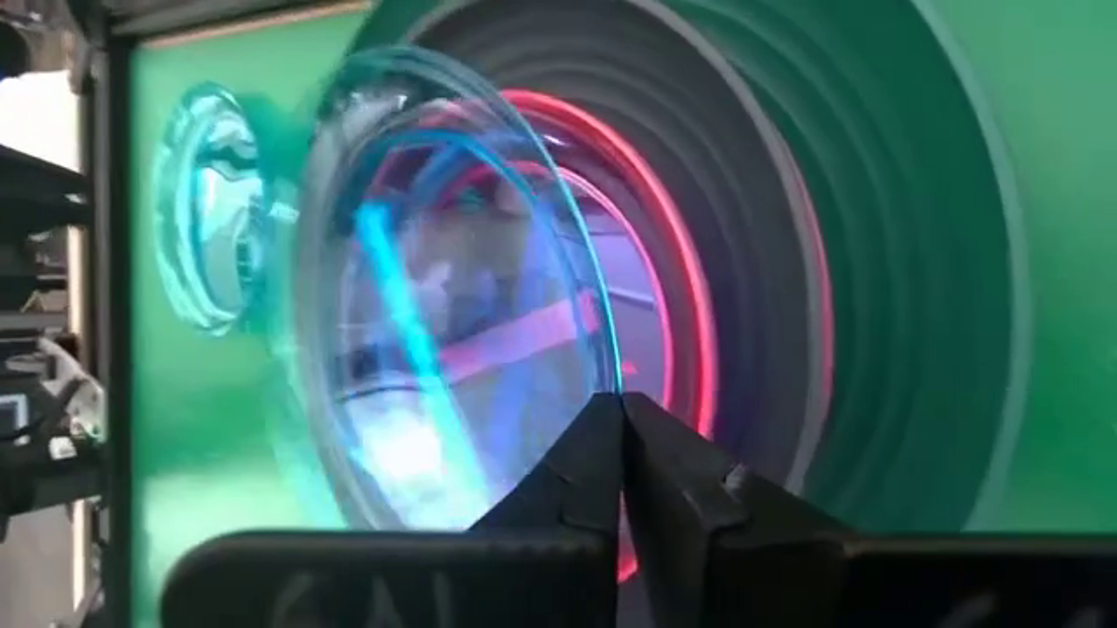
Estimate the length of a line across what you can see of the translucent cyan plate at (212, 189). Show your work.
Actual size ≈ 16.1 cm
Opposite edges: (211, 84), (211, 332)
Size in the image = 332 - 84 = 248 px
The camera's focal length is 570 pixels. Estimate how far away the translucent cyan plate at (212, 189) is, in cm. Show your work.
Depth = focal length · actual size / size in the image = 570 · 16.1 / 248 = 37.0 cm
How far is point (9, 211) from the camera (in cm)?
27.0
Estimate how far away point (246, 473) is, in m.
0.367
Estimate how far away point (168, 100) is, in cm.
40.9
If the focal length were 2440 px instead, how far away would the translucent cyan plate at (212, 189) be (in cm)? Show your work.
Depth = focal length · actual size / size in the image = 2440 · 16.1 / 248 = 158.4 cm
